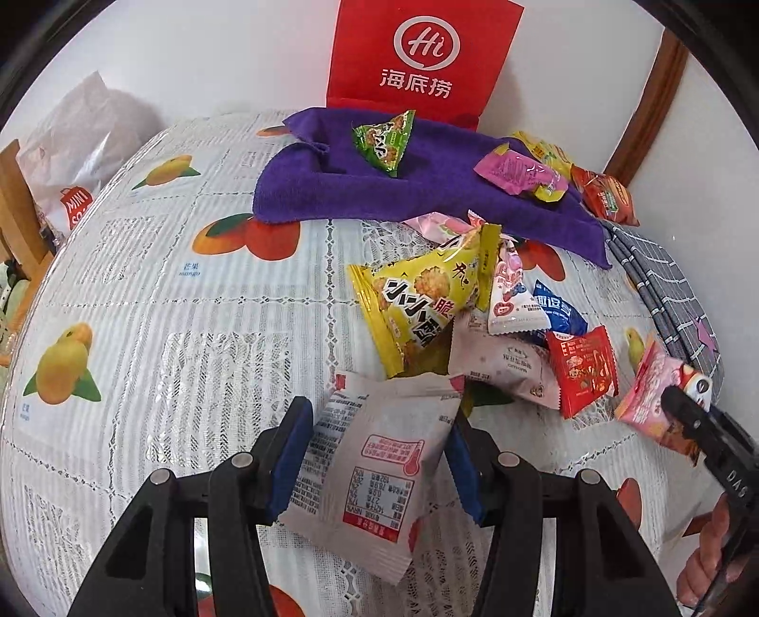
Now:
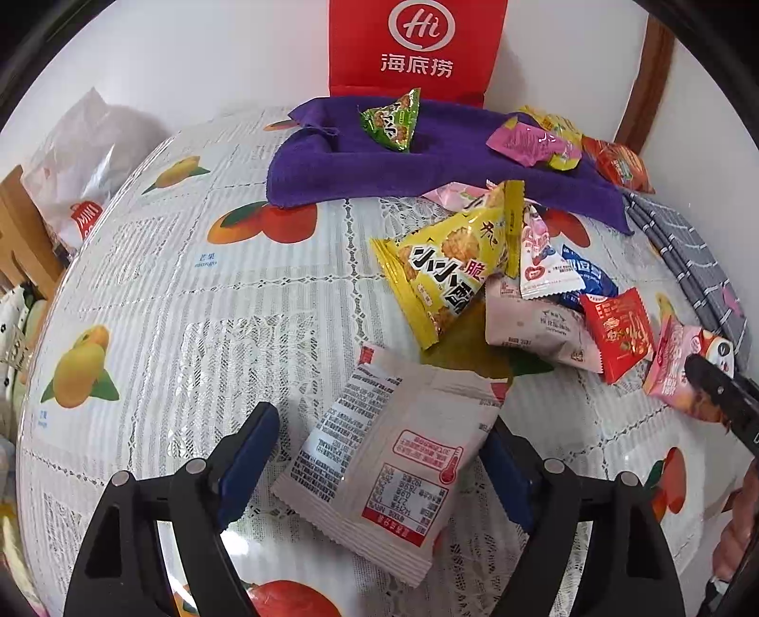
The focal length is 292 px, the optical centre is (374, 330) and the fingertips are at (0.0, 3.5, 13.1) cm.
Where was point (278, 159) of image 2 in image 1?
[267, 174]
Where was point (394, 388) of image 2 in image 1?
[362, 403]
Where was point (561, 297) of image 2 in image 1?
[527, 334]
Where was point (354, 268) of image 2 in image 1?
[330, 292]
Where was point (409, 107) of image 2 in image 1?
[402, 128]
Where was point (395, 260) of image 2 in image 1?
[370, 288]
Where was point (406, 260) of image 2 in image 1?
[380, 291]
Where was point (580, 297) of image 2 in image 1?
[547, 334]
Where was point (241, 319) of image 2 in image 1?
[221, 334]
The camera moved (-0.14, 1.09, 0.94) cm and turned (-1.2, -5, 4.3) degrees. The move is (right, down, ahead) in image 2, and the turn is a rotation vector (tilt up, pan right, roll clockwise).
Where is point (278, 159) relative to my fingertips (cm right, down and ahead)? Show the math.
In image 1: (267, 174)
Lens distortion: too large to triangulate
Depth ~ 18.2 cm
Right of the camera ~ -7.2 cm
Down from the camera ~ -12.7 cm
Offset = (right, down, depth) - fingertips = (-7.2, -12.7, 18.2) - (0.0, 3.5, 13.1) = (-7.2, -16.2, 5.1) cm
Between the fingers? no
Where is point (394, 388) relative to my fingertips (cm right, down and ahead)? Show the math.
In image 1: (362, 403)
Lens distortion: too large to triangulate
Depth ~ 11.0 cm
Right of the camera = (x - centre x) * depth / focal length = (394 - 374) * 11.0 / 292 = 0.8 cm
Down from the camera = (y - centre y) * depth / focal length = (388 - 330) * 11.0 / 292 = 2.2 cm
Offset = (right, down, depth) - fingertips = (0.8, 2.2, 11.0) - (0.0, 3.5, 13.1) = (0.8, -1.3, -2.1) cm
Between the fingers? maybe
